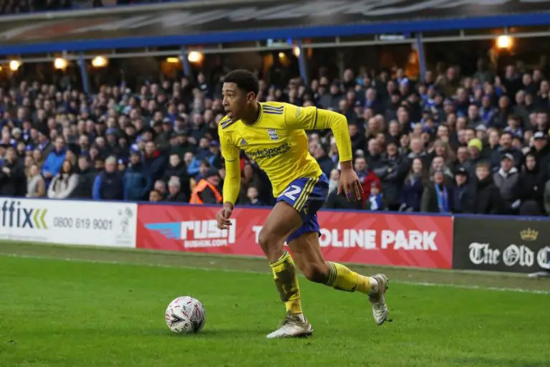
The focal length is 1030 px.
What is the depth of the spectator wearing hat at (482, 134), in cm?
1843.8
